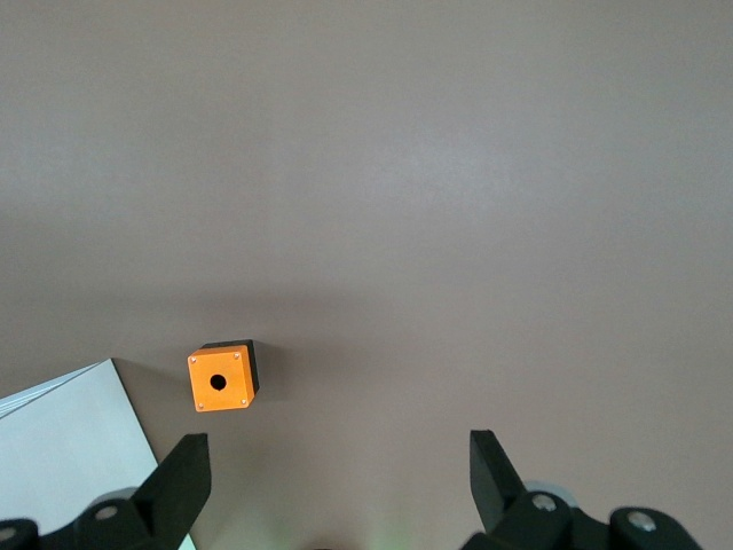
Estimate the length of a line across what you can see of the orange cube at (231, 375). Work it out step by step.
Real span ≈ 8.4 cm
Endpoints: (190, 381), (255, 373)
Span in pixels = √((255 - 190)² + (381 - 373)²) = 65 px
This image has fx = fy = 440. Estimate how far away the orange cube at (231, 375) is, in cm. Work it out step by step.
Distance from the camera = focal length · real span / span in pixels = 440 · 8.4 / 65 = 56.9 cm
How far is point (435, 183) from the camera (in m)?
0.611
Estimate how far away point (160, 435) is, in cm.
66.3
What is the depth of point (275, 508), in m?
0.681
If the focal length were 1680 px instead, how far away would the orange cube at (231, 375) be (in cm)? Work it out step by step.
Distance from the camera = focal length · real span / span in pixels = 1680 · 8.4 / 65 = 217.1 cm
